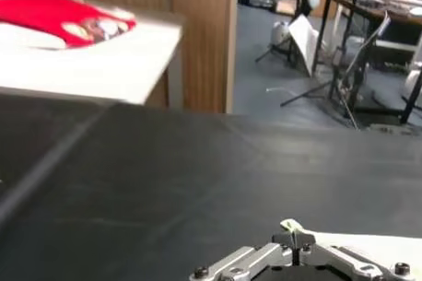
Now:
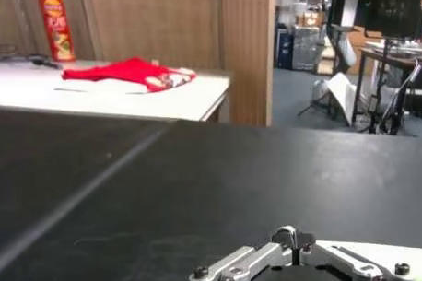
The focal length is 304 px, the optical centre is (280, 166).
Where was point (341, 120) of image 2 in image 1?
[301, 69]
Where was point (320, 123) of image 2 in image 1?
[278, 71]
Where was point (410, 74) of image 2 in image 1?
[378, 27]
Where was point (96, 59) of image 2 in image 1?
out of view
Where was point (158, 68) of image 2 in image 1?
[81, 8]
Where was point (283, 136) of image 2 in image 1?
[258, 134]
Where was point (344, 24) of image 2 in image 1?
out of view
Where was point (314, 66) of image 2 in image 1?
[274, 4]
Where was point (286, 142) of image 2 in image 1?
[262, 145]
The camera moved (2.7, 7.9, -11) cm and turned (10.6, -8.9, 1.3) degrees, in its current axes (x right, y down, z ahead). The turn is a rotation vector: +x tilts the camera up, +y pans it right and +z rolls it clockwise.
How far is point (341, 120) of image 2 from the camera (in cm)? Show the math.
Match in image 1: (301, 69)
Lens distortion: small
With the camera's turn undone = (301, 69) rotated by (-10.6, 8.9, -1.3) degrees = (346, 126)
Parallax in y = 126 - 120 = 6 px, too small to triangulate
Estimated depth ≈ 331.8 cm
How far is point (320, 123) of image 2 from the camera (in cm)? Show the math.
Match in image 1: (278, 71)
Lens distortion: small
With the camera's turn undone = (278, 71) rotated by (-10.6, 8.9, -1.3) degrees = (323, 129)
Parallax in y = 129 - 123 = 6 px, too small to triangulate
Estimated depth ≈ 314.4 cm
